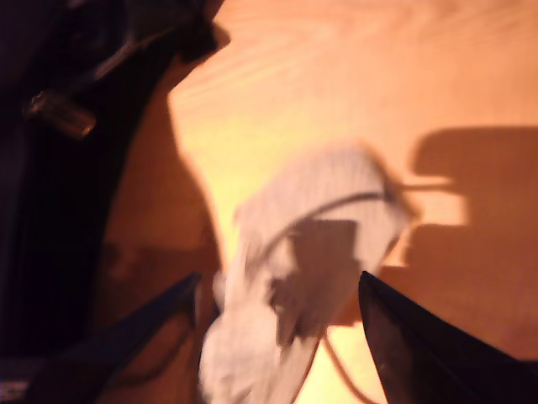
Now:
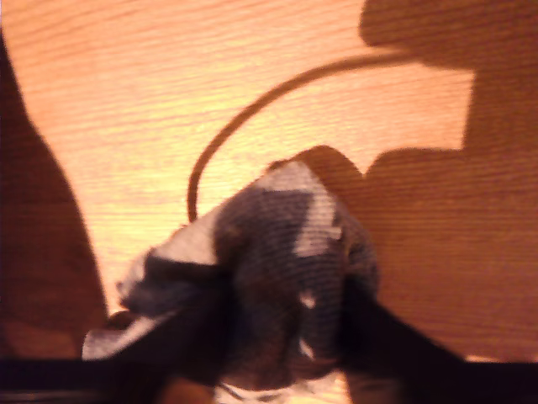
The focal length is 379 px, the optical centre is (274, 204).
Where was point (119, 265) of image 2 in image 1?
[236, 245]
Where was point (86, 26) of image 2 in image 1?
[224, 112]
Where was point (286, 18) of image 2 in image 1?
[335, 101]
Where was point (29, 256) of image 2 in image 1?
[175, 246]
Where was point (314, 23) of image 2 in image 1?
[350, 103]
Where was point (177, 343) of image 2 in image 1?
on the gripper
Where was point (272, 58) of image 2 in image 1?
[328, 121]
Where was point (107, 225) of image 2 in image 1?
[229, 221]
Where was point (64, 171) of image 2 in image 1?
[204, 190]
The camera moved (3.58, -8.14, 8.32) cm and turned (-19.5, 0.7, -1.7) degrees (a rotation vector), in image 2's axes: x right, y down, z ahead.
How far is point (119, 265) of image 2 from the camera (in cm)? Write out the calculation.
In image 1: (236, 245)
Lens distortion: small
Corrected for the turn = (236, 245) rotated by (19.5, -0.7, 1.7) degrees = (231, 113)
Parallax in y = 113 - 265 = -152 px
Pixels from centre = 113 - 204 = -91 px
Depth = (focal length * move down - pixels from centre * move ahead) / parallax = (379 * (-8.14) - (-91) * 8.32) / (-152) = (-3085.06 - (-757.12)) / (-152) = -2327.94 / (-152) = 15.3 cm
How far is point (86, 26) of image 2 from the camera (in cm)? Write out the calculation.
In image 1: (224, 112)
Lens distortion: small
Corrected for the turn = (224, 112) rotated by (19.5, -0.7, 1.7) degrees = (216, -46)
Parallax in x = 216 - 86 = 130 px
Pixels from centre = 216 - 274 = -58 px
Depth = (focal length * move right - pixels from centre * move ahead) / parallax = (379 * 3.58 - (-58) * 8.32) / 130 = (1356.82 - (-482.56)) / 130 = 1839.38 / 130 = 14.1 cm
